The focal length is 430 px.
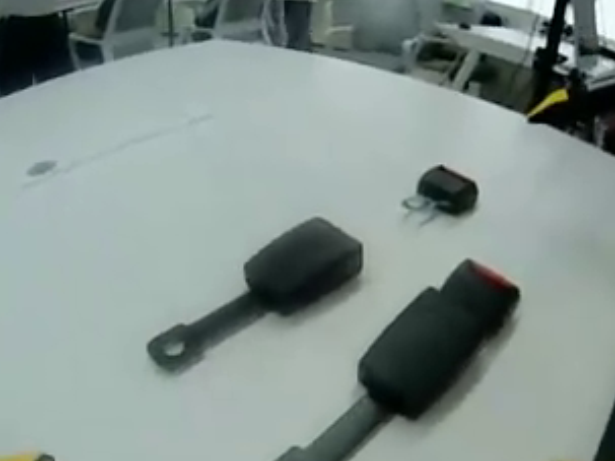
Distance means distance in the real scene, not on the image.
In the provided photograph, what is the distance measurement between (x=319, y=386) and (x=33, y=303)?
20.6cm

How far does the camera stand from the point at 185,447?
0.188 meters

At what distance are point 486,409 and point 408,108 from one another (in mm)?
492

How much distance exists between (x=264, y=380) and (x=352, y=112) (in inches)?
17.26

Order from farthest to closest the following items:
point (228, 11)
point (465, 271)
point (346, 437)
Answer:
point (228, 11)
point (465, 271)
point (346, 437)

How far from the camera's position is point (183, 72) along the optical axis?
2.450ft

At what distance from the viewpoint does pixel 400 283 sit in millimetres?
299

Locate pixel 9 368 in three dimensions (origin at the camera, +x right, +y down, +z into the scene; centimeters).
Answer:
(-18.4, 8.3, 20.8)

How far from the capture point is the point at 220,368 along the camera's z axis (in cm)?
23.1

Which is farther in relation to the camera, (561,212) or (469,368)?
(561,212)

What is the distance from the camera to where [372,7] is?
3.203 m

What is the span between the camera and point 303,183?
40.6cm

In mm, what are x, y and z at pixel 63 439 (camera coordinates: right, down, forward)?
(-128, 109, 180)

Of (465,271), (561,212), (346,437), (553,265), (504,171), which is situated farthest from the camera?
(504,171)

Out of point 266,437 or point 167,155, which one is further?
point 167,155

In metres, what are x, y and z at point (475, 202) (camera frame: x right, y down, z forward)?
(0.166, -0.029, 0.400)

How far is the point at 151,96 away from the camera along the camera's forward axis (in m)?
0.628

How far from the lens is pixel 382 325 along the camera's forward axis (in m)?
0.265

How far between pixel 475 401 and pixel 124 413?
0.196 meters

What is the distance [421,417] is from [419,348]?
1.51 inches

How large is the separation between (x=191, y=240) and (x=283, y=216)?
0.080 metres

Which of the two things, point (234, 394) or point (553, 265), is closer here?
point (234, 394)

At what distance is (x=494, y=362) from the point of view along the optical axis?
0.242 metres
